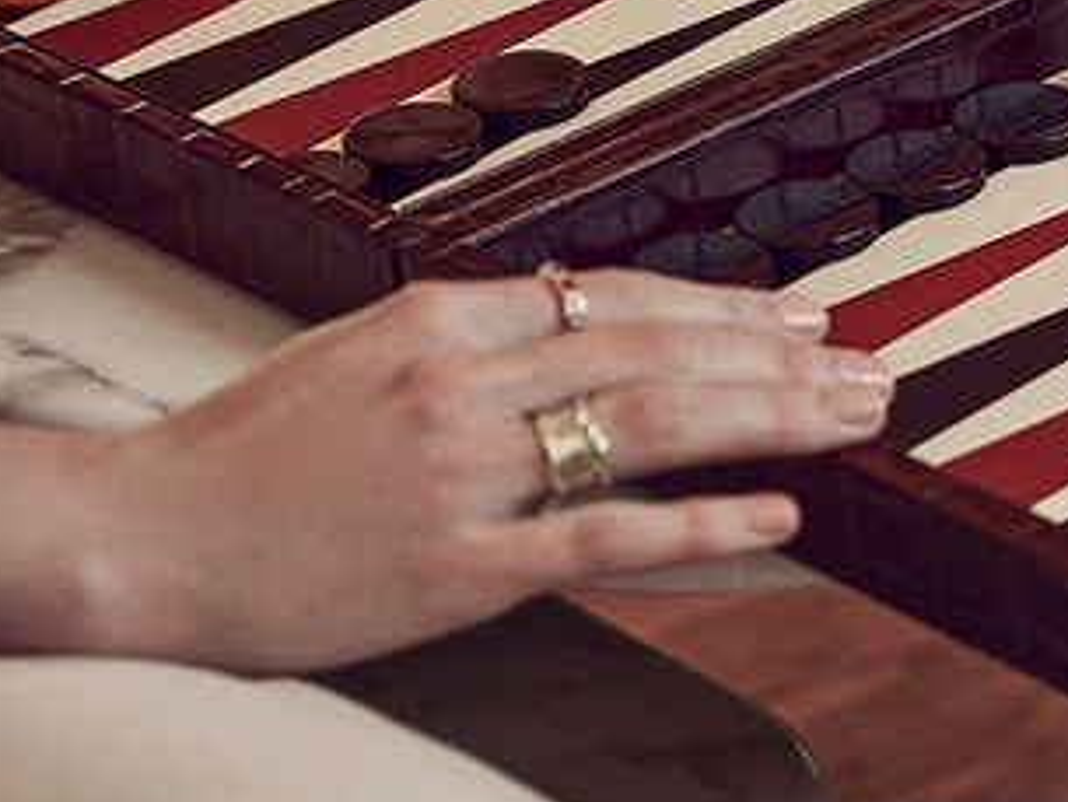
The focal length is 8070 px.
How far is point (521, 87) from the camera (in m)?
2.097
